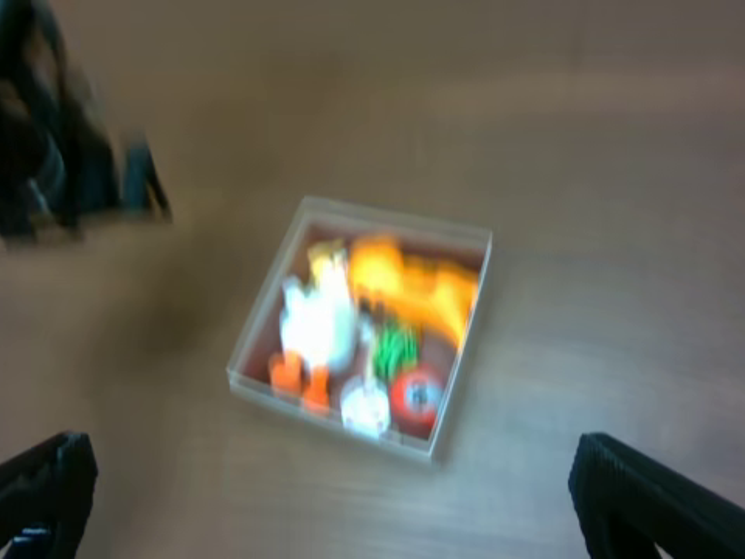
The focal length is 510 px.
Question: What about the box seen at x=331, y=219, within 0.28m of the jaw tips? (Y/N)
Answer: N

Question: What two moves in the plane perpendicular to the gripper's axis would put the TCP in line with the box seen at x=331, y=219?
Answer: 0.004m right; 0.090m down

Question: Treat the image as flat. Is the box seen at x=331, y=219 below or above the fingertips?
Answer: above

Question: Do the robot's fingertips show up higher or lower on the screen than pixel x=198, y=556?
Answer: higher

